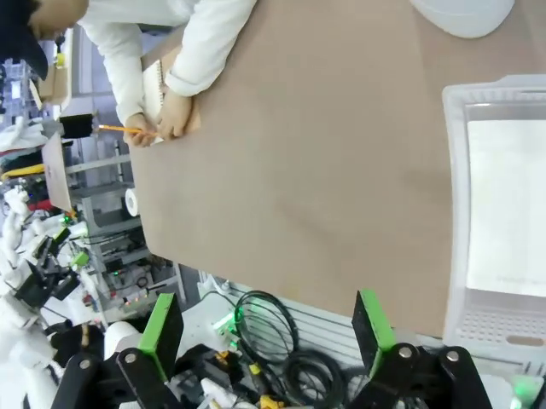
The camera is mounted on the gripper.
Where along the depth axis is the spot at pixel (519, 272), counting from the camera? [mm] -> 292mm or so.
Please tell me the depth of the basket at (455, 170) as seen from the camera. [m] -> Maybe 0.273m.
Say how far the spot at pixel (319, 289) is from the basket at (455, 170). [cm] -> Approximately 31.8cm.
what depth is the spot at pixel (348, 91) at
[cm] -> About 39.9cm.
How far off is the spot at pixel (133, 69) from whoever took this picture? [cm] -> It's roughly 73.6cm from the lens.
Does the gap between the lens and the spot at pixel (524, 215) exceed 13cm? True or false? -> true
